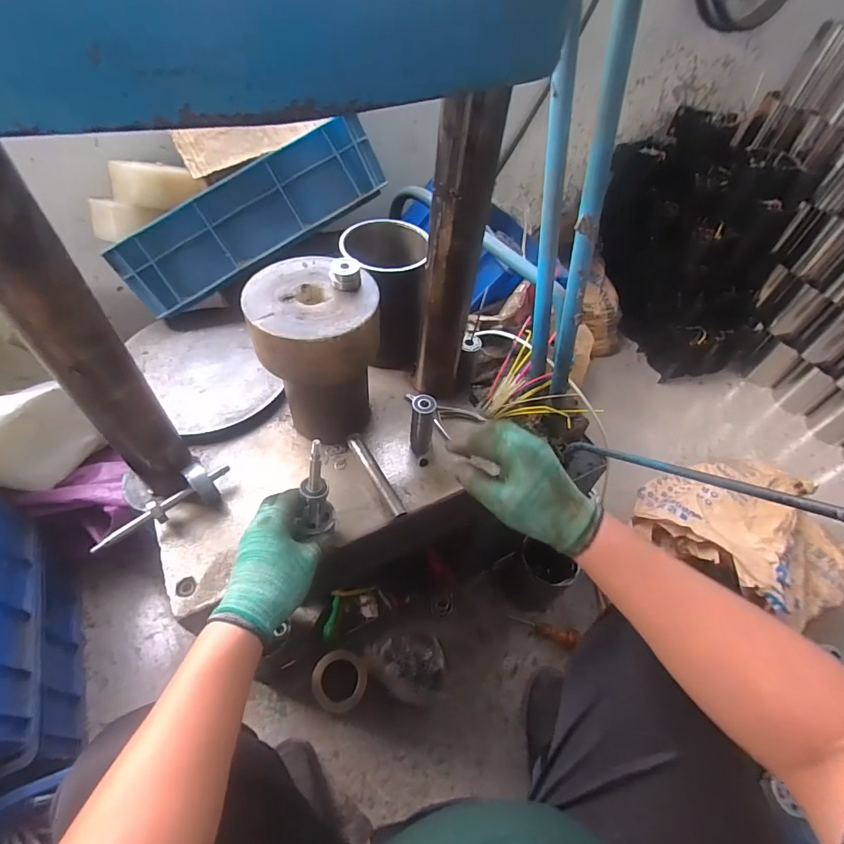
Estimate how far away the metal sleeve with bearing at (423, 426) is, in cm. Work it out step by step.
Endpoints: (424, 394), (421, 458)
True size ≈ 8.8 cm
Size in pixels = √((424 − 421)² + (458 − 394)²) = 64 px
Focal length ≈ 440 px
Depth = focal length × true size ÷ size in pixels = 440 × 8.8 ÷ 64 = 60.5 cm
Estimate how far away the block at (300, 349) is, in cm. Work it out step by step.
Endpoints: (309, 255), (309, 440)
True size ≈ 23.6 cm
Size in pixels = 440 − 255 = 185 px
Depth = focal length × true size ÷ size in pixels = 440 × 23.6 ÷ 185 = 56.1 cm
